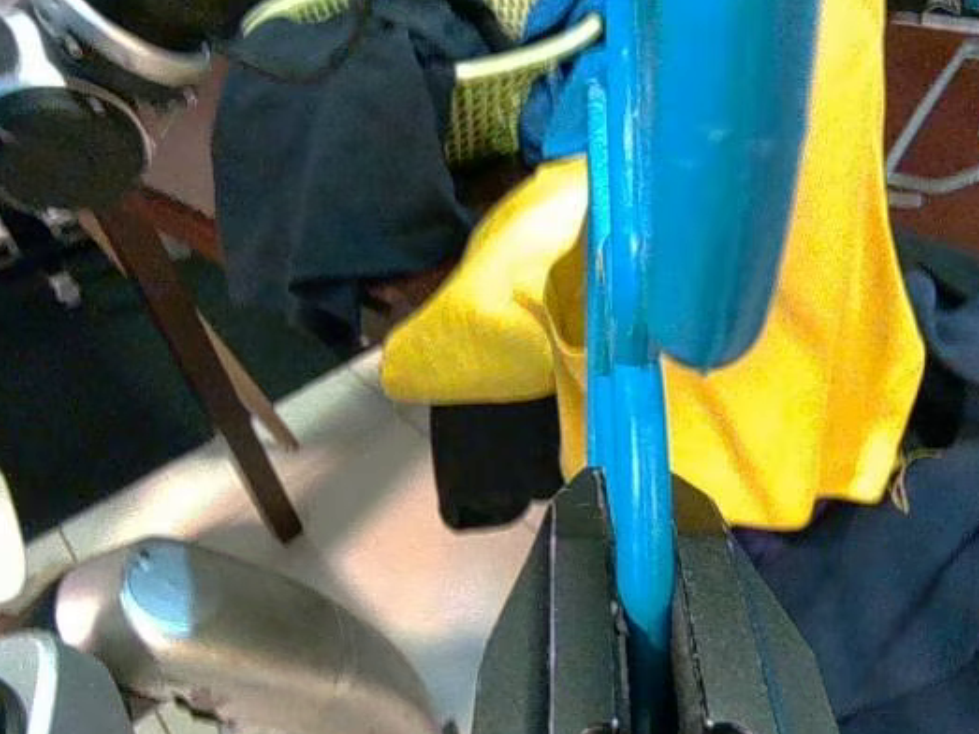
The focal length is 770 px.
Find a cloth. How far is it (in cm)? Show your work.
Position in the image: (336, 188)
Edges: (220, 105), (442, 152)
Apparent size = √((442 - 220)² + (152 - 105)²) = 227 px
Real size ≈ 14.4 cm
Distance from the camera = focal length × real size / apparent size = 770 × 14.4 / 227 = 48.8 cm
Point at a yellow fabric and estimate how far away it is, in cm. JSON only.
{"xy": [789, 427], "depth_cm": 30.5}
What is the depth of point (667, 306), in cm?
6.3
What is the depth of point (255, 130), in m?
0.494
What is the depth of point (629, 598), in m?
0.077
